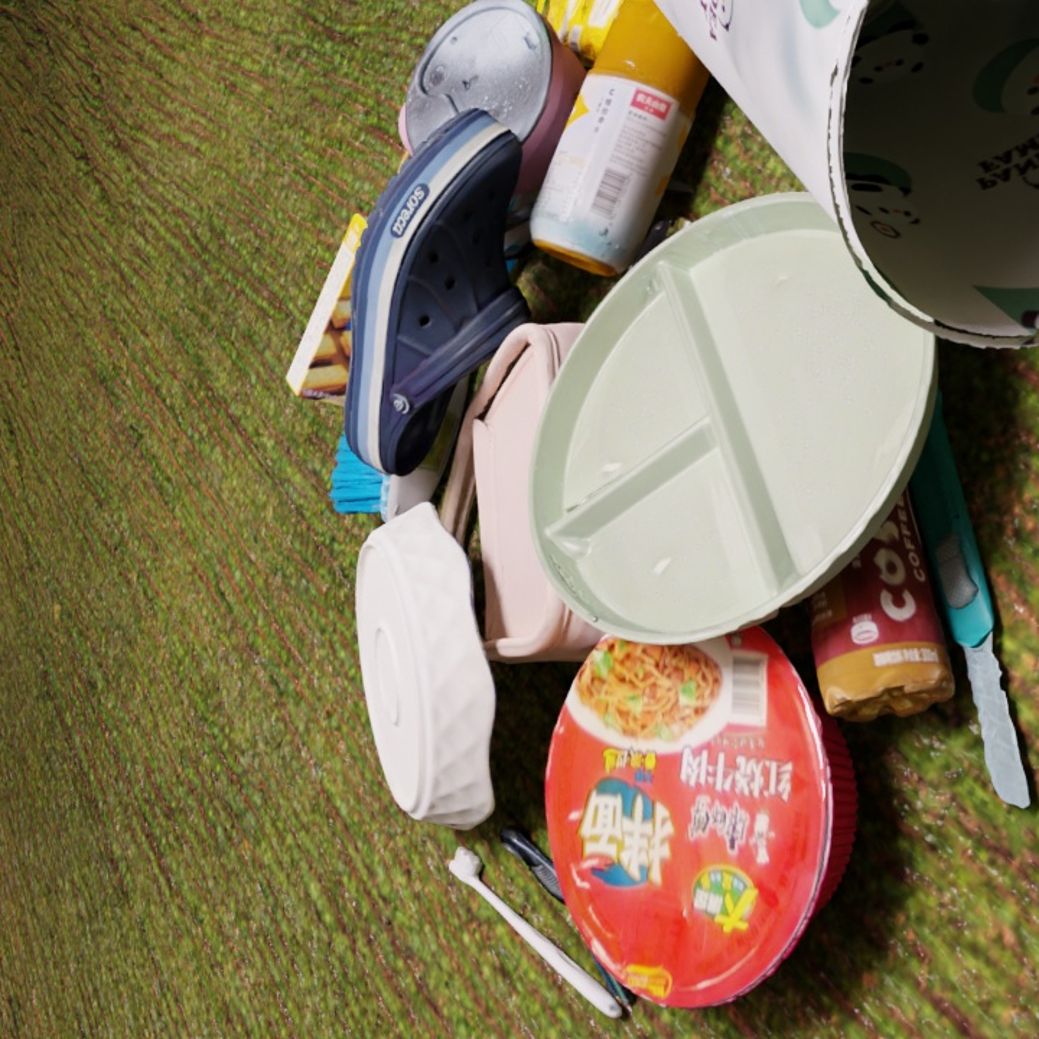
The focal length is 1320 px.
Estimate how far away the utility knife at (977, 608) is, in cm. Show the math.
Edges: (923, 445), (1022, 807)
True size parallel to the image plane ≈ 16.7 cm
Apparent size = √((1022 - 923)² + (807 - 445)²) = 375 px
Depth = focal length × true size / apparent size = 1320 × 16.7 / 375 = 58.8 cm
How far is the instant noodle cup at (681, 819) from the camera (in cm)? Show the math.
Edges: (698, 642), (698, 1008)
True size parallel to the image plane ≈ 18.0 cm
Apparent size = 1008 - 642 = 366 px
Depth = focal length × true size / apparent size = 1320 × 18.0 / 366 = 64.9 cm
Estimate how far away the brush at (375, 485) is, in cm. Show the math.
Edges: (524, 244), (340, 512)
True size parallel to the image plane ≈ 23.0 cm
Apparent size = √((524 - 340)² + (512 - 244)²) = 325 px
Depth = focal length × true size / apparent size = 1320 × 23.0 / 325 = 93.4 cm
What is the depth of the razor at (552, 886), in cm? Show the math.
Edges: (509, 826), (634, 1004)
True size parallel to the image plane ≈ 12.5 cm
Apparent size = √((634 - 509)² + (1004 - 826)²) = 218 px
Depth = focal length × true size / apparent size = 1320 × 12.5 / 218 = 75.7 cm
